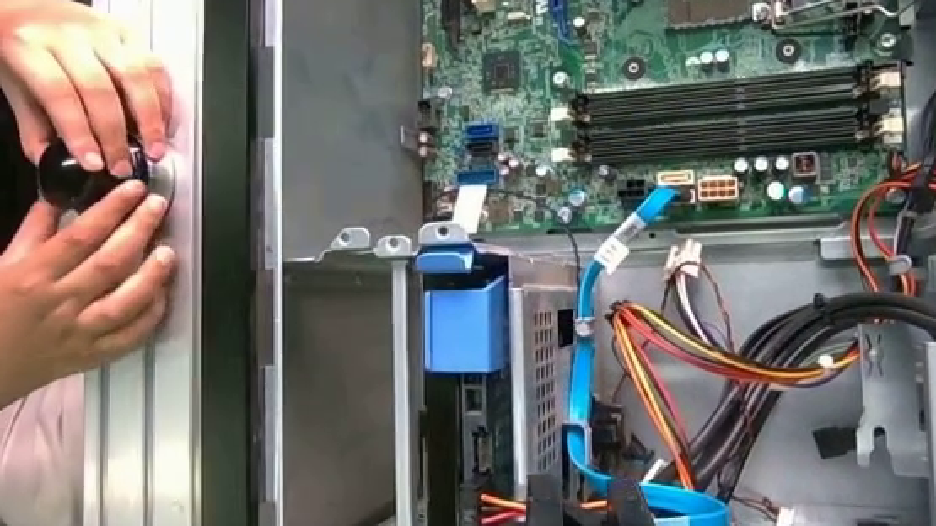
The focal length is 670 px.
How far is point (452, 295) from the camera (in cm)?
21.2
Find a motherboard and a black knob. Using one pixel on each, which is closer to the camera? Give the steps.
Motherboard: at (643, 24), depth ≈ 34.3 cm
Black knob: at (64, 184), depth ≈ 41.4 cm
Comparison: 34.3 < 41.4
Answer: motherboard
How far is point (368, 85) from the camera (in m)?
0.33
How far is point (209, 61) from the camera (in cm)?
22.5
